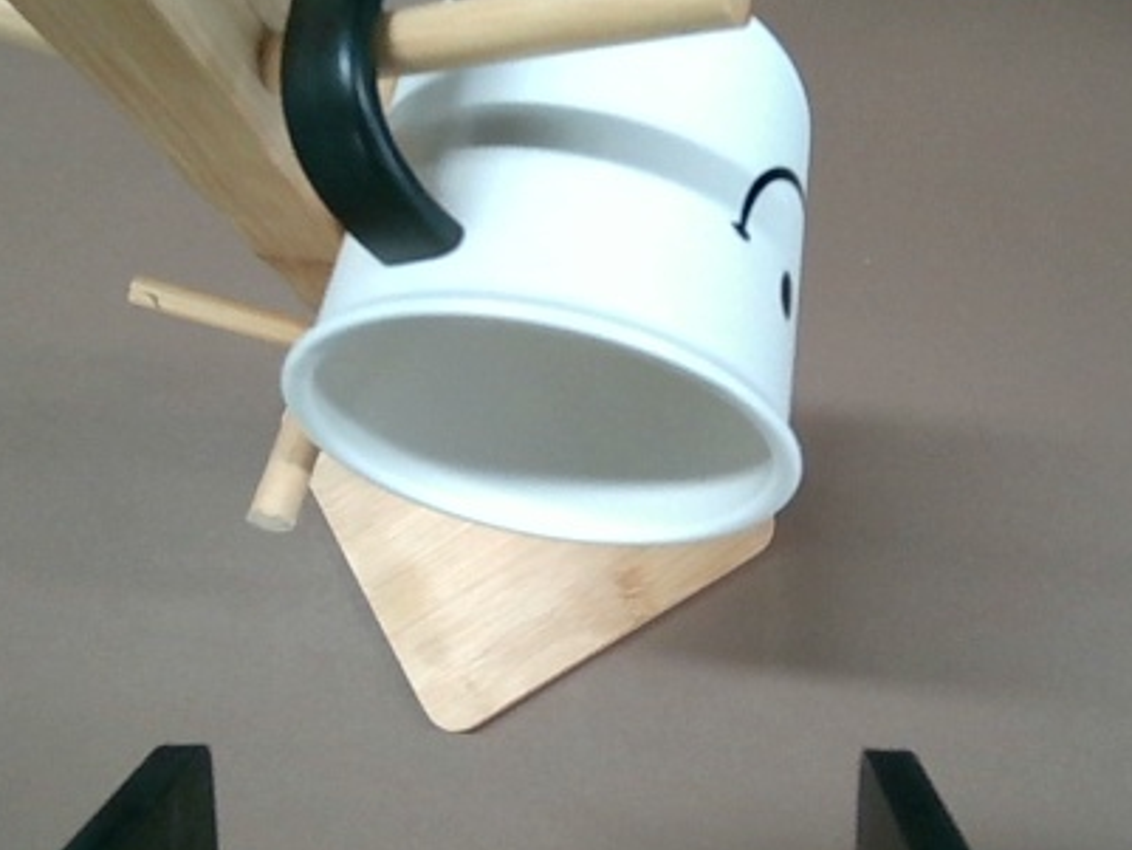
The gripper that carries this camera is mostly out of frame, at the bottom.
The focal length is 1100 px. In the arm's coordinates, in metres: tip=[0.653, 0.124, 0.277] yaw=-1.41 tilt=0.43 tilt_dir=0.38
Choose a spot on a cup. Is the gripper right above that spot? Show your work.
Cup: at (611, 382)
Where the gripper would land: (656, 787)
Error right in the image ≈ 0.010 m, ignoring height (the point only appears left of the landing spot because of the viewpoint)
Error up in the image ≈ 0.080 m
Image right, in the arm's axes = (cos(yaw), sin(yaw)) = (cos(-1.41), sin(-1.41)) = (0.160, -0.987)
Image up, in the arm's axes = (-sin(yaw), cos(yaw)) = (0.987, 0.160)
Move = error right × image right + error up × image up = 0.010 × (0.160, -0.987) + 0.080 × (0.987, 0.160) = (0.081, 0.003) m
New position = tip + move = (0.653, 0.124) + (0.081, 0.003) = (0.734, 0.127) m
Distance to move = √(0.081² + 0.003²) = 0.081 m
Lined up (within 0.02 m)? 0.081 ≥ 0.02, so no
